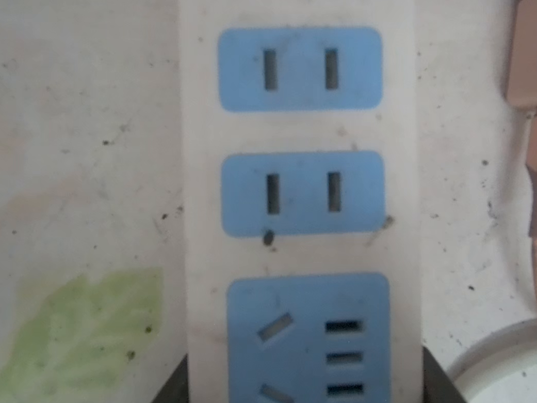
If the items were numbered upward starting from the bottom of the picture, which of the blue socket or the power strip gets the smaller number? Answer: the power strip
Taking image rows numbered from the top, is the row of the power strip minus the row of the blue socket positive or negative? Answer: positive
